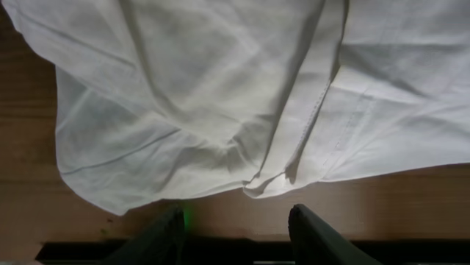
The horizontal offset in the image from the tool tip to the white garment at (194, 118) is 2.6 centimetres to the left.
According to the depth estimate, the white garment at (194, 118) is 15.4 centimetres from the camera.
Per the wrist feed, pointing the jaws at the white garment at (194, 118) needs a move up.
